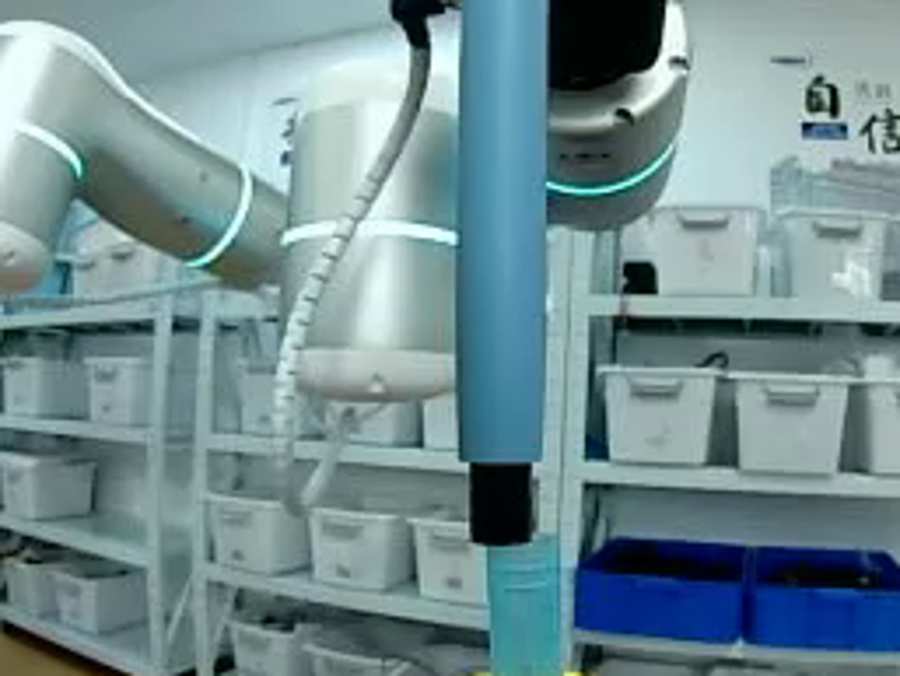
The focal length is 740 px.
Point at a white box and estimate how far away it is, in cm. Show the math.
Pixel: (786, 415)
Edge pixels: (791, 376), (791, 471)
Span in pixels = 471 − 376 = 95 px
Actual span ≈ 22.2 cm
Distance = focal length × actual span / span in pixels = 740 × 22.2 / 95 = 172.9 cm
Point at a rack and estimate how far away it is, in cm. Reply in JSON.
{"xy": [162, 541], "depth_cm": 242.1}
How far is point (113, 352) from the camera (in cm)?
292.8
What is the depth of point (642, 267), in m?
2.018
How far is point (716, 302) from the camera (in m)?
1.749
